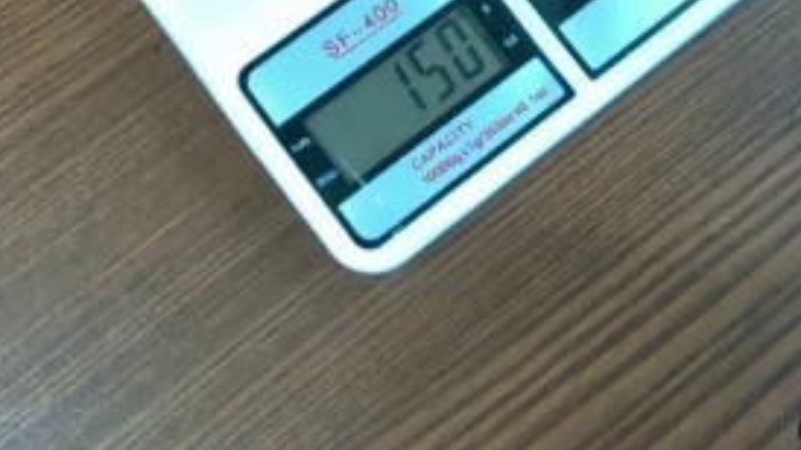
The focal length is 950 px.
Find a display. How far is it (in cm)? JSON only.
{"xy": [442, 65], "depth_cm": 24.3}
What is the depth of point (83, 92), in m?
0.259
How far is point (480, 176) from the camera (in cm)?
23.8
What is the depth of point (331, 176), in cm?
23.5
